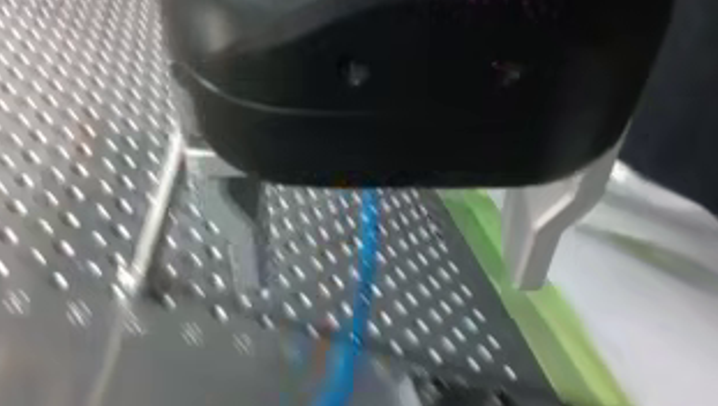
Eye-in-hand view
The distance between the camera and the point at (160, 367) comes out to 23.5 cm.
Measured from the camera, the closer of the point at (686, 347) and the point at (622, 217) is the point at (686, 347).
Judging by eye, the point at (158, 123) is 39.0 cm from the camera.
